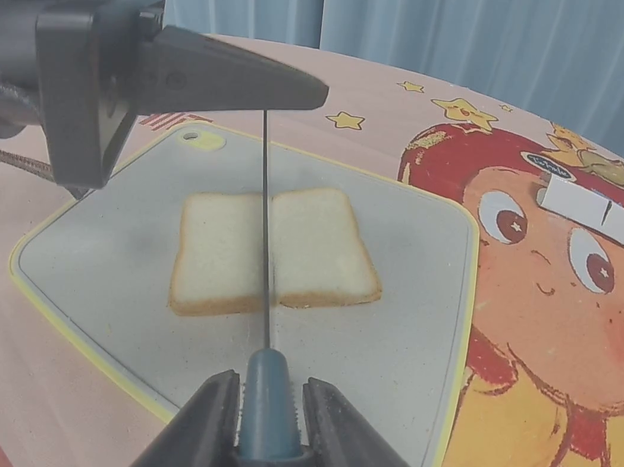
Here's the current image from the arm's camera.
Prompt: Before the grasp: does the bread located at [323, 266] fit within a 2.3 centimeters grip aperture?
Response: no

